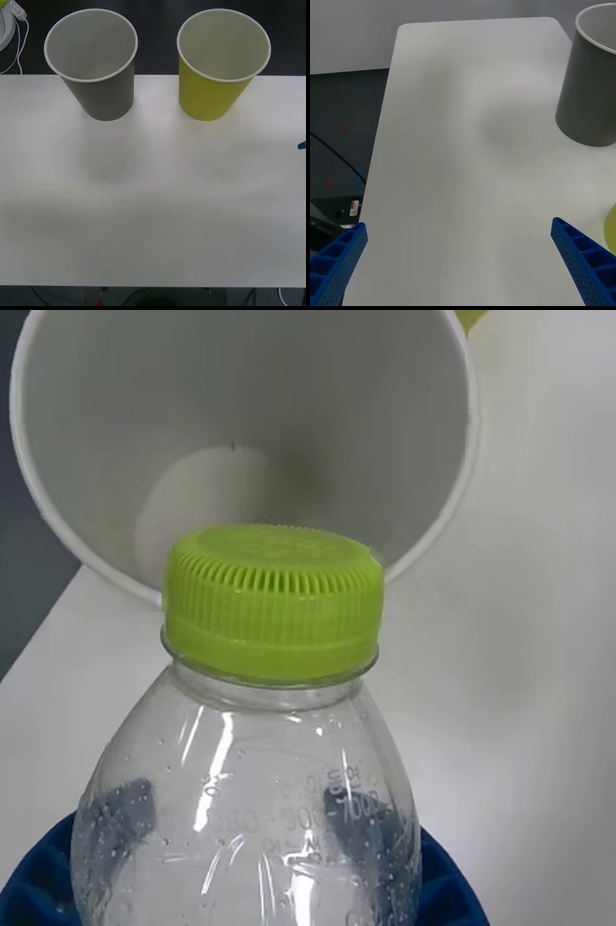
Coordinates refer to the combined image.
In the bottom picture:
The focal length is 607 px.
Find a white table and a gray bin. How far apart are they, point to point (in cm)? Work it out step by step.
White table: pixel (556, 626), depth ≈ 49.5 cm
Gray bin: pixel (249, 379), depth ≈ 41.9 cm
Difference in the image plane ≈ 30.7 cm
Depth difference = 49.5 - 41.9 = 7.6 cm
Straight-line distance = √(difference in the image plane² + depth difference²) = √(30.7² + 7.6²) = 31.6 cm
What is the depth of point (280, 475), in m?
0.500
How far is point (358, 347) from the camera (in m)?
0.343
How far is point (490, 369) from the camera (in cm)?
52.9
